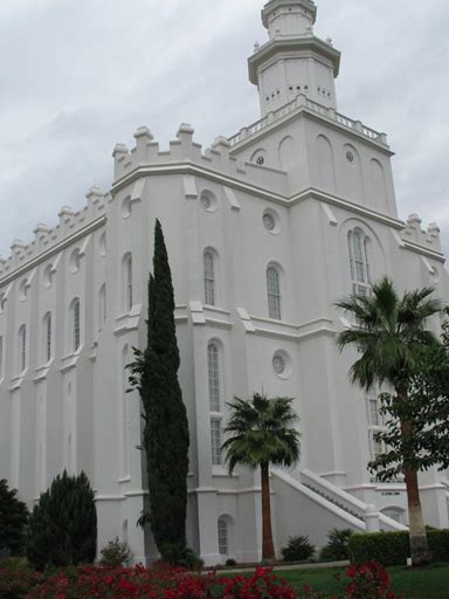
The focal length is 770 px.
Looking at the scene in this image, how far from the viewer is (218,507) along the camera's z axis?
28.0 metres

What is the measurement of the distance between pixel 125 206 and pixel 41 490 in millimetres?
14806

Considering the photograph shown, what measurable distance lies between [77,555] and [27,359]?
15859 mm

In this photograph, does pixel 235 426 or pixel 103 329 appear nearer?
pixel 235 426

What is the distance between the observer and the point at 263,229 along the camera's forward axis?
3481cm

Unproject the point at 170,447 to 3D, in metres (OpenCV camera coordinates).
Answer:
(-1.82, 4.94, 25.70)

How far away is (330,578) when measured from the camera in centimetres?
1802

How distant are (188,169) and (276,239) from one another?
5.65 m

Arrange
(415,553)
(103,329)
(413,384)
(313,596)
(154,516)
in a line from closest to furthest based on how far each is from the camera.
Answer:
(313,596) → (413,384) → (415,553) → (154,516) → (103,329)

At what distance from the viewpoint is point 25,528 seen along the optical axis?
37.0 m

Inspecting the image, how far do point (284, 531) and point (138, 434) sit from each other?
21.5 feet

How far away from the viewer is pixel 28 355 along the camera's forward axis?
4180 cm

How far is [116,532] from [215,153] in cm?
1641

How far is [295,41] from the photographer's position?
132 feet

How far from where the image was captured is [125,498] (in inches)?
1102

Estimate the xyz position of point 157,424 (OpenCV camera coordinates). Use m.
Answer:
(-2.26, 4.19, 25.86)

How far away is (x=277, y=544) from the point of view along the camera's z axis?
94.1ft

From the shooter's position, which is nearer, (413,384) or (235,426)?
(413,384)

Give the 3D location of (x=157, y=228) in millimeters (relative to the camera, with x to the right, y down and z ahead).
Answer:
(-2542, -2677, 28932)

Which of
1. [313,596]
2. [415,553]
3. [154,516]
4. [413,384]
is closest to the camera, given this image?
[313,596]

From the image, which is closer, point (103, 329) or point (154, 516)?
point (154, 516)

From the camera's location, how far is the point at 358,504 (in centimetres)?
2830

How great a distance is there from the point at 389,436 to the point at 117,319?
53.0 ft
